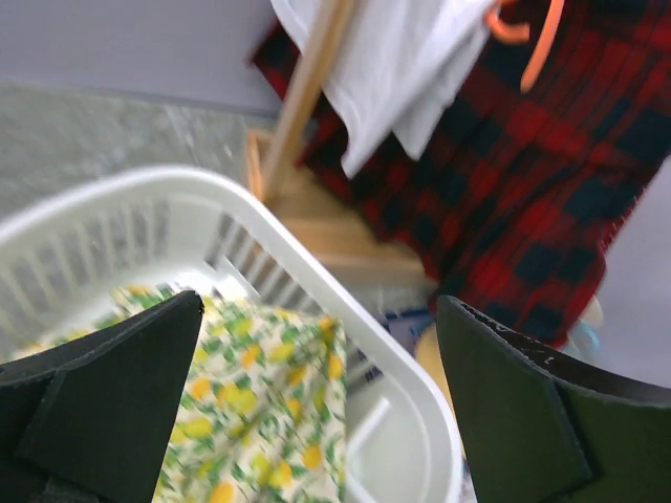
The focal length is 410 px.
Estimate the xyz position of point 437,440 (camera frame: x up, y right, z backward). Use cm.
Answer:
(-16.7, 9.3, -36.5)

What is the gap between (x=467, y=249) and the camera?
48.3 cm

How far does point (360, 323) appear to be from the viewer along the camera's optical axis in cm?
39.0

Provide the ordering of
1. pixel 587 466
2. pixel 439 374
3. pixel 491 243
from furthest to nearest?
pixel 439 374
pixel 491 243
pixel 587 466

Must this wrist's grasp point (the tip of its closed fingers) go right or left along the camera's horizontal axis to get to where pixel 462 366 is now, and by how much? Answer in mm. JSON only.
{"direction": "right", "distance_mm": 43}

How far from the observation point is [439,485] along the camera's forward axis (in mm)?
340

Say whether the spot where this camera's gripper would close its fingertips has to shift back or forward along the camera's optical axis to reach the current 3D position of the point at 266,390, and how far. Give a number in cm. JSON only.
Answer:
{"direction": "forward", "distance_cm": 19.6}

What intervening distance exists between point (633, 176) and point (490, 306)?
0.626 feet

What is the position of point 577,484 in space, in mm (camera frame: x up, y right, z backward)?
(-37, 39, -66)

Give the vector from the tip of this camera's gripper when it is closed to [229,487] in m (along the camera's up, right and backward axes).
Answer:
(-0.165, -0.076, -0.169)

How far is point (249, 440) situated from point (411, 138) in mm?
307

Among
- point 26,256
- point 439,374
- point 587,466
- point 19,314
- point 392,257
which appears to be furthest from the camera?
point 392,257

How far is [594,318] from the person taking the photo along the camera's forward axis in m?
0.62

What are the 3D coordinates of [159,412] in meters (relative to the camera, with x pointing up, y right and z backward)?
(-0.045, -0.049, -0.115)

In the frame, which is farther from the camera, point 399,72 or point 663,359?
point 663,359

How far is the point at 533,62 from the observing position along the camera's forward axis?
0.28 metres

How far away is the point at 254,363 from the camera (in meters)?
0.36

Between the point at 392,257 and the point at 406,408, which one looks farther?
the point at 392,257

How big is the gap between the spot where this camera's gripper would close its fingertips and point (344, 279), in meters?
0.44

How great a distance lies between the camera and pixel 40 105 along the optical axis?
0.57 metres

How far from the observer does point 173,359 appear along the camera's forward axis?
0.407ft

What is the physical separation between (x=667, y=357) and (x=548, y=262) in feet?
1.40

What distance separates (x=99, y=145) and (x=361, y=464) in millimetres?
534

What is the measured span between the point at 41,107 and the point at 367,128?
489 millimetres

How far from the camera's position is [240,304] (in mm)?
433

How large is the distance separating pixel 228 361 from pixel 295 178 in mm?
375
